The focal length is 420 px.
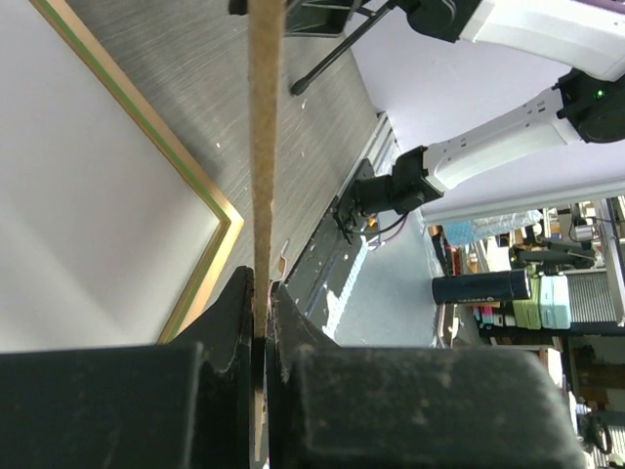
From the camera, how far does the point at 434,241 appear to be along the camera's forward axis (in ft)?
3.738

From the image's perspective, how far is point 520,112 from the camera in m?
0.580

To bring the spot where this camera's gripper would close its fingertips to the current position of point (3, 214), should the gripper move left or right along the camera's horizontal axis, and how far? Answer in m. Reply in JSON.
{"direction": "left", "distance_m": 0.197}

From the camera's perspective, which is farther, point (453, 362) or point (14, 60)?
point (14, 60)

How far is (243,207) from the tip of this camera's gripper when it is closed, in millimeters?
363

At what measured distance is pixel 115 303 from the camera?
1.103 ft

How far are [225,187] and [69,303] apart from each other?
221mm

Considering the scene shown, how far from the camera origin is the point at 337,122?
0.760 meters

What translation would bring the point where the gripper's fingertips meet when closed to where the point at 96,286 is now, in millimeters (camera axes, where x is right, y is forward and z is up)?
(-156, 174, -23)

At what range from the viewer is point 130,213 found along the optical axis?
0.361m

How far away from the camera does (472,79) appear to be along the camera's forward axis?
889 mm

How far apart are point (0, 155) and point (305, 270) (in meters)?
0.395

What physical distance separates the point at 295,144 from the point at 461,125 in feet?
1.632

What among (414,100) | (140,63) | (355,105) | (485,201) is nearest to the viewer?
(140,63)

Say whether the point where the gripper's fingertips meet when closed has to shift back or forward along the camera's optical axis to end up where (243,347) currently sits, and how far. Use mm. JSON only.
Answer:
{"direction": "back", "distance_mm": 57}

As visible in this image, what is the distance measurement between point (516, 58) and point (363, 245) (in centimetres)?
47.2

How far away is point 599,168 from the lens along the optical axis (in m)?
0.899

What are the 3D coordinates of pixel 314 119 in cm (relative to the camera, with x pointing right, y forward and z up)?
(0.3, 68.8, 18.6)

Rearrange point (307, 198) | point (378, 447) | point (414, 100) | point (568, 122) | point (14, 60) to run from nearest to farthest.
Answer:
point (378, 447)
point (14, 60)
point (568, 122)
point (307, 198)
point (414, 100)

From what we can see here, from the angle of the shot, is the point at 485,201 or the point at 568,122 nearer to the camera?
the point at 568,122

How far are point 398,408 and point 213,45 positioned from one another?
53.7 centimetres

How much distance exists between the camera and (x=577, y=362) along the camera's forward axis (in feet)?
13.841

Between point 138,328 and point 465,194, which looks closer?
point 138,328

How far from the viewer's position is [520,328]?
172.36 inches

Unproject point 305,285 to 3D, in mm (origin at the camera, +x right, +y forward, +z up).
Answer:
(-11, 589, -71)

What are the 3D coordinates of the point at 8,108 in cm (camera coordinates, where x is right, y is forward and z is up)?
(-22.0, 28.4, 9.1)

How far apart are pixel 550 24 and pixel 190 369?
51.7 centimetres
